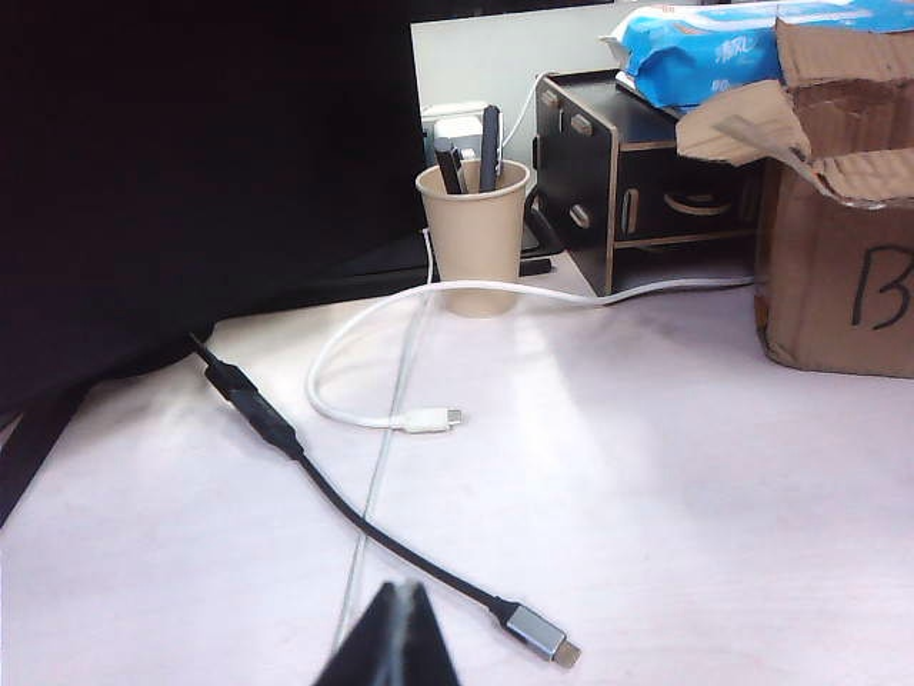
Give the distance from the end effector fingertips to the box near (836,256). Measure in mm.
319 millimeters

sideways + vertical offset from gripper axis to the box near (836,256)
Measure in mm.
194 millimeters to the right, 43 millimeters down

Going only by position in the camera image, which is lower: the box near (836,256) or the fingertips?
the fingertips

